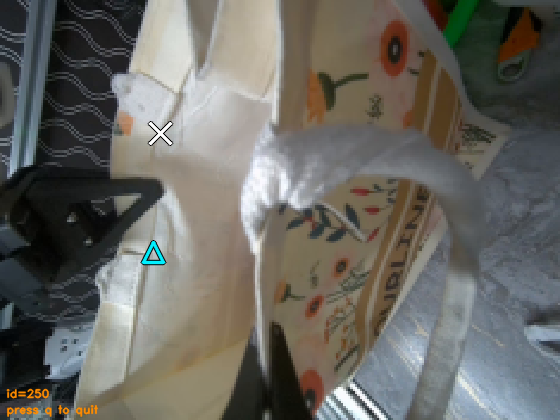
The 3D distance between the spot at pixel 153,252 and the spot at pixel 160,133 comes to 100 millimetres.
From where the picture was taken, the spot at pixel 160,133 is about 188 millimetres away.
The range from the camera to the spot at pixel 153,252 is 210 millimetres.
